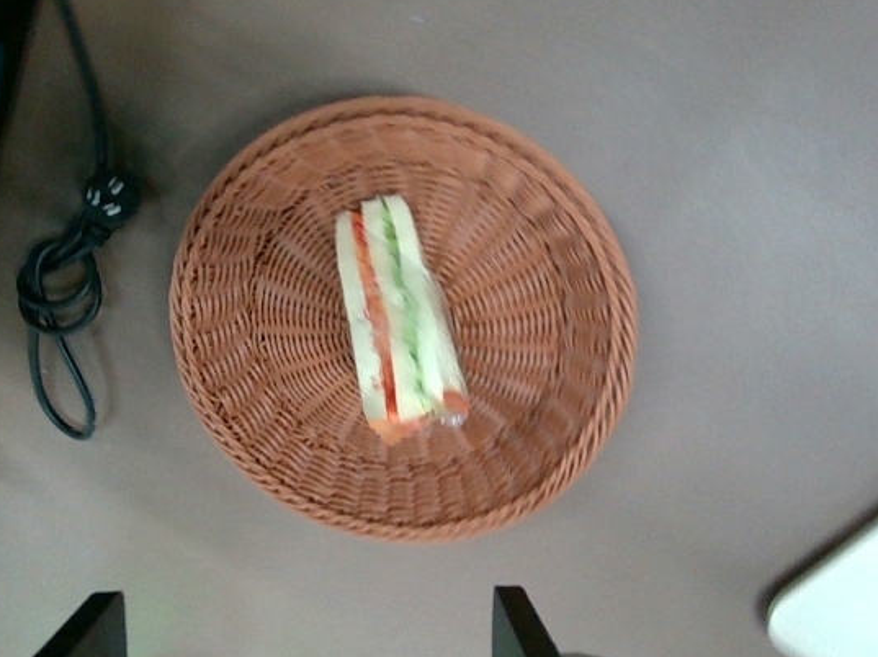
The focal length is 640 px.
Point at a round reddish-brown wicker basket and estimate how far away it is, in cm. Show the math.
Pixel: (527, 281)
Opposite edges: (239, 155), (568, 484)
Apparent span = √((568 - 239)² + (484 - 155)²) = 465 px
Physical span ≈ 28.9 cm
Depth = focal length · physical span / apparent span = 640 · 28.9 / 465 = 39.8 cm
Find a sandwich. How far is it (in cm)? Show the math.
Pixel: (399, 339)
Opposite edges: (350, 328), (443, 304)
Apparent span = √((443 - 350)² + (328 - 304)²) = 96 px
Physical span ≈ 5.7 cm
Depth = focal length · physical span / apparent span = 640 · 5.7 / 96 = 38.0 cm
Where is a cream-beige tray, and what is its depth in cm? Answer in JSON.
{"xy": [862, 618], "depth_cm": 48.1}
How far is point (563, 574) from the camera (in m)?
0.508
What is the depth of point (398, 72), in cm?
38.9
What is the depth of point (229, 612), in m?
0.572
